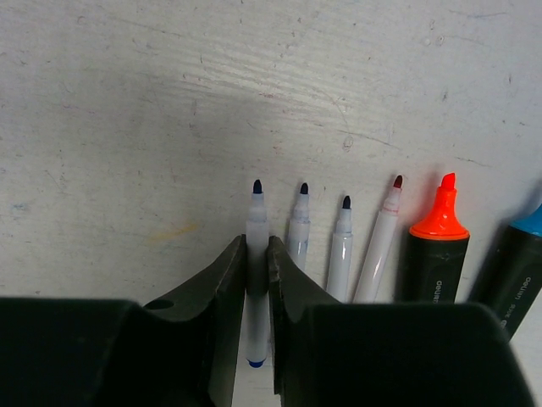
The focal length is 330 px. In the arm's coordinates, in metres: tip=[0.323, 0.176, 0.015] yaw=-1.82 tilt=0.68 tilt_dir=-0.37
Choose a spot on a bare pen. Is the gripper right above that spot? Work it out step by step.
Bare pen: pixel (257, 212)
Going straight down, the gripper lands at: (257, 245)
Error right in the picture ≈ 0.000 m
Error up in the picture ≈ 0.016 m
Picture right, in the arm's axes = (cos(yaw), sin(yaw)) = (cos(-1.82), sin(-1.82)) = (-0.247, -0.969)
Picture up, in the arm's axes = (-sin(yaw), cos(yaw)) = (0.969, -0.247)
Move = error right · picture right + error up · picture up = 0.000 · (-0.247, -0.969) + 0.016 · (0.969, -0.247) = (0.016, -0.004) m
New position = tip + move = (0.323, 0.176) + (0.016, -0.004) = (0.339, 0.172) m
Distance to move = √(0.016² + (-0.004)²) = 0.016 m
Lined up (within 0.02 m)? 0.016 < 0.02, so yes
